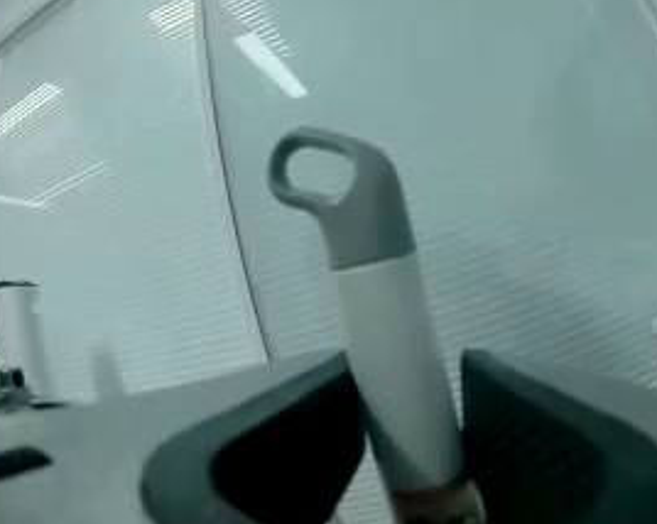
In three-dimensional space, how far apart are the white broom handle near (386,356) and the surface at (288,228)? Tell me briefly.
Estimated: 78.2 cm.
Nearer to camera: the surface at (288,228), or the surface at (136,321)? Tell me briefly.
Going with the surface at (288,228).
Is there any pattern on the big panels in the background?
Yes, they show many fine, roughly parallel stripes.
Is the surface at (214,329) in front of the white broom handle near (386,356), as seen from the camera?
no
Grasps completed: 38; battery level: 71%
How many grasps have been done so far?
38 grasps
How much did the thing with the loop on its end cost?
Can't tell from the photo.
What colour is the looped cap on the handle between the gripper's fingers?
The looped cap is grey.
